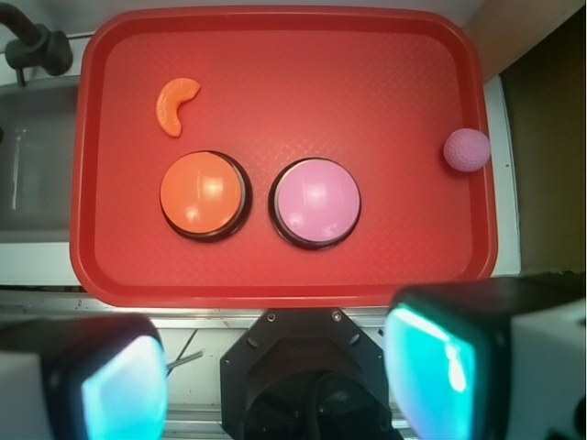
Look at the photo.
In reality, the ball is 0.044 meters wide.
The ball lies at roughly 0.284 meters from the camera.
